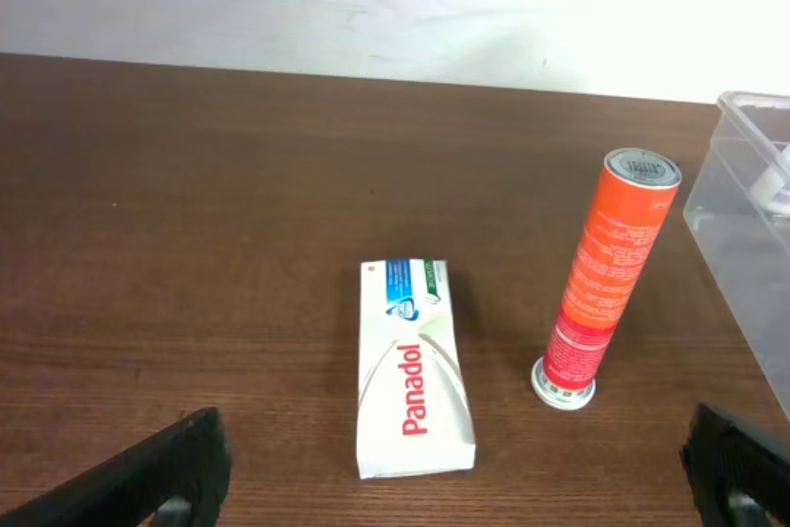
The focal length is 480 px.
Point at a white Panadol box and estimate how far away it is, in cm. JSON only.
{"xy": [413, 410], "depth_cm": 21.1}
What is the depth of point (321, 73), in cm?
55.4
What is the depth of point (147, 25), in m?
0.512
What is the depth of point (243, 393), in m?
0.242
